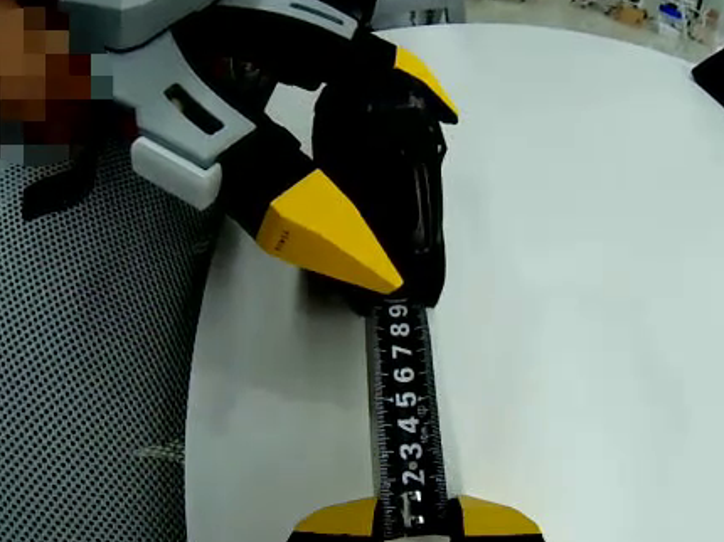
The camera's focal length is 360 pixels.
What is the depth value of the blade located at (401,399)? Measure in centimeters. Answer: Along the camera's viewing axis, the blade located at (401,399) is 11.7 cm out.
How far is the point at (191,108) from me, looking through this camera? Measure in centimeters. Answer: From the viewpoint of this photo, the point at (191,108) is 9.6 cm away.
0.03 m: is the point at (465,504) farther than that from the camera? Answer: Yes.
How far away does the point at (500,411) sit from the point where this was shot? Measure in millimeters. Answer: From the lens, the point at (500,411) is about 126 mm away.
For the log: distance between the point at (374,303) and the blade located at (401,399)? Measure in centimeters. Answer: The straight-line distance between the point at (374,303) and the blade located at (401,399) is 4.4 cm.
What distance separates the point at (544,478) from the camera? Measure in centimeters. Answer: Looking through the camera, the point at (544,478) is about 10.7 cm away.
